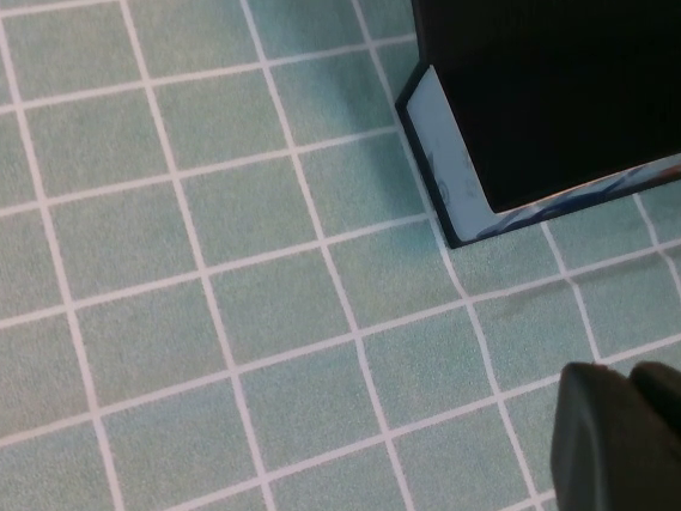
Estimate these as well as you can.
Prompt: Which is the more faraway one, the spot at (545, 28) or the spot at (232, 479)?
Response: the spot at (545, 28)

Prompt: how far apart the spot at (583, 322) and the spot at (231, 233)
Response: approx. 14.7 centimeters

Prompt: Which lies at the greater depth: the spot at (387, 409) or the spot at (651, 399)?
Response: the spot at (387, 409)

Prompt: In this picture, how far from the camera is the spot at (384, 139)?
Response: approx. 30.3 centimeters

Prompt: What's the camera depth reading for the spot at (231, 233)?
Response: approx. 27.7 centimeters

